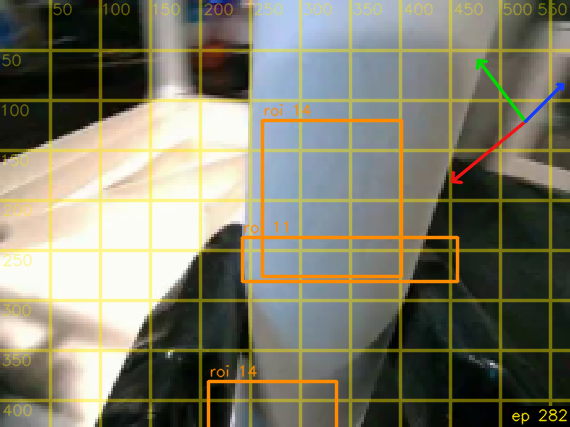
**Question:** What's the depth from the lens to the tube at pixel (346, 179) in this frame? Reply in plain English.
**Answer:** About 62 mm.

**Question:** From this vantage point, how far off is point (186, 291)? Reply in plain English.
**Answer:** Roughly 73 mm.

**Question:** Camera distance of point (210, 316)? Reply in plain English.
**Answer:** Point (210, 316) sits about 68 mm away.

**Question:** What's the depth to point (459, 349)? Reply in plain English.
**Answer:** Estimated at 63 mm.

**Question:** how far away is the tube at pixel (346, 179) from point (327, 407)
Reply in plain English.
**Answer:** That's roughly 61 mm.

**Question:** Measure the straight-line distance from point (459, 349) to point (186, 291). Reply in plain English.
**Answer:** I'd say 54 mm.

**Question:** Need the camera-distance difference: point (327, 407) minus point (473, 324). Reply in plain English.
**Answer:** Point (327, 407) is 22 mm farther back.

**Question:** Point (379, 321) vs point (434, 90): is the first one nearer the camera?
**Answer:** No.

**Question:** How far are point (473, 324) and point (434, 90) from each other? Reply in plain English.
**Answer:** Just about 44 mm.

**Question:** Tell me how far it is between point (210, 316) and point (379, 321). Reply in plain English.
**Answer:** Looks like 38 mm.

